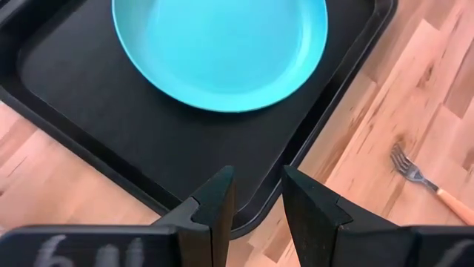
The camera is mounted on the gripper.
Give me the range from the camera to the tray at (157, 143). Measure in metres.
0.279

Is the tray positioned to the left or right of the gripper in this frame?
left

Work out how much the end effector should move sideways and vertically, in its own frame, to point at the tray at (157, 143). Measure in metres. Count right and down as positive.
(-0.105, 0.048)

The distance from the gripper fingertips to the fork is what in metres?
0.319

